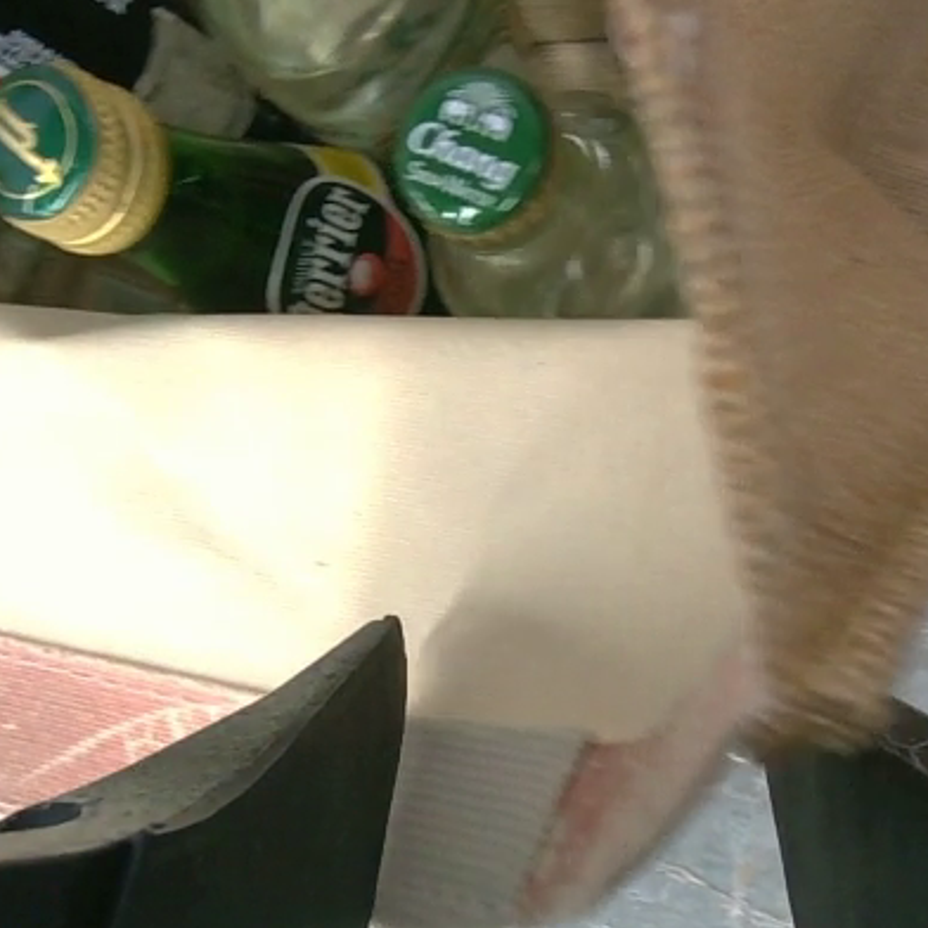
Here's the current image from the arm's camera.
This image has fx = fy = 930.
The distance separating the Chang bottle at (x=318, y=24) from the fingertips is 7 inches.
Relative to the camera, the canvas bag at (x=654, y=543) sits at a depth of 6 inches.
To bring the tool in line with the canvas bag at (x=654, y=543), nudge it right.
